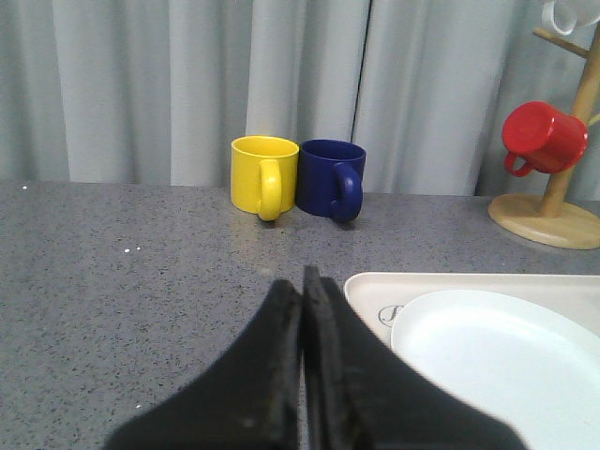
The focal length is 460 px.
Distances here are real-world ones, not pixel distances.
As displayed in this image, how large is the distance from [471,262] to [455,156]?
0.210 metres

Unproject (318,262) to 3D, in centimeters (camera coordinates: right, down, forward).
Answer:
(1.9, 6.4, 50.0)

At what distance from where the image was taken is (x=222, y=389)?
6.8 centimetres

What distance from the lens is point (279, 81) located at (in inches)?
24.51

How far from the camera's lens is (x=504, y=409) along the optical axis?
33.4 centimetres

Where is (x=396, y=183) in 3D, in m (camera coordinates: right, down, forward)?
(0.147, -0.032, 0.708)

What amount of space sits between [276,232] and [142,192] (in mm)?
209

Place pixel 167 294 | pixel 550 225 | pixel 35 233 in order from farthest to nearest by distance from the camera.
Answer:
pixel 550 225 > pixel 35 233 > pixel 167 294

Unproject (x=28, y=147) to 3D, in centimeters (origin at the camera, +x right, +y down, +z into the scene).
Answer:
(-39.2, -8.1, 66.8)

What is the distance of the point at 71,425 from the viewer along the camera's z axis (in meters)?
0.296

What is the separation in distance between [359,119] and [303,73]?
10.1cm

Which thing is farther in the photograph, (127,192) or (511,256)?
(127,192)

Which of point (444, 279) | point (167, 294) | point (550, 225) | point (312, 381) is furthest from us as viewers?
point (550, 225)

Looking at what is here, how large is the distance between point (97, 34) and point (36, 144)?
0.651 ft

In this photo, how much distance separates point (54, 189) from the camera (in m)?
0.620

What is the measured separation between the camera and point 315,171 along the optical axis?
0.587 meters

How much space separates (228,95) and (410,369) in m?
0.615

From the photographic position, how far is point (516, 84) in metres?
0.665

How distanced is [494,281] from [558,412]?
162 mm

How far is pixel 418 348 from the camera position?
387mm

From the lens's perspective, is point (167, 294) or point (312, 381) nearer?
point (312, 381)

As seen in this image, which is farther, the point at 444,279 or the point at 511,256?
the point at 511,256

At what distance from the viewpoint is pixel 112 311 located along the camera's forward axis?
1.311ft
